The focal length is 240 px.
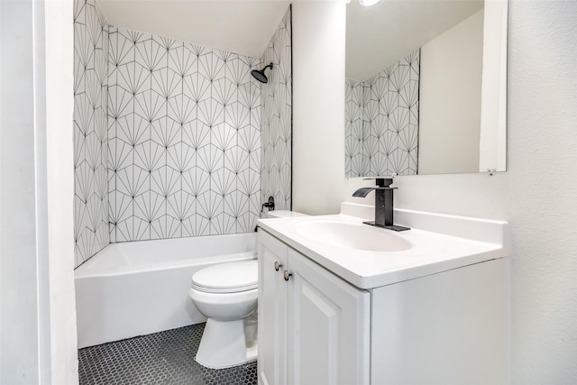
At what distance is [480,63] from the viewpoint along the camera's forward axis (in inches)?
27.6

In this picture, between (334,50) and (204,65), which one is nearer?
(334,50)

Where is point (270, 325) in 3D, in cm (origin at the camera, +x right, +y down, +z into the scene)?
(-7, 50, 90)

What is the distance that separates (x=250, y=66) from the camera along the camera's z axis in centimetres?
256

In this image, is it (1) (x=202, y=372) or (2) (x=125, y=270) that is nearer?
(1) (x=202, y=372)

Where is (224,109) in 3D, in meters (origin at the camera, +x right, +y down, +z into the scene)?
(-0.65, -0.84, 2.46)

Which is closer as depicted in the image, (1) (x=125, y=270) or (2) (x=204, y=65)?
(1) (x=125, y=270)

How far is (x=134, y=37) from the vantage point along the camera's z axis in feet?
7.01

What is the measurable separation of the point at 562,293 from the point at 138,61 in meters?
2.89

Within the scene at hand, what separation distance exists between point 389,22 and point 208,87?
1.85 meters

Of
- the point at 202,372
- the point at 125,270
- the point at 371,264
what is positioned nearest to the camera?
the point at 371,264

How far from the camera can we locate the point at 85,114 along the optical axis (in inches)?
64.0

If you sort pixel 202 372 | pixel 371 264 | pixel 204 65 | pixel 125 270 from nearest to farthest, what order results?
pixel 371 264, pixel 202 372, pixel 125 270, pixel 204 65

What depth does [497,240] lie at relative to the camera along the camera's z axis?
618 millimetres

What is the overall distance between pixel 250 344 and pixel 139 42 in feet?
8.53

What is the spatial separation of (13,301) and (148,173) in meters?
2.11

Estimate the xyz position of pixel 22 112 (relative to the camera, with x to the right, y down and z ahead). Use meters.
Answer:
(-0.39, -0.12, 0.36)

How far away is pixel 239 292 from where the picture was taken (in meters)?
1.27

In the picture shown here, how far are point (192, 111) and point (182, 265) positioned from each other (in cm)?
148

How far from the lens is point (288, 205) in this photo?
6.28 ft

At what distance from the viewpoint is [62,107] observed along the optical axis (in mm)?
418

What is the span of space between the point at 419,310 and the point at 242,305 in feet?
3.33

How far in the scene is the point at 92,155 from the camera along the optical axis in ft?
5.78
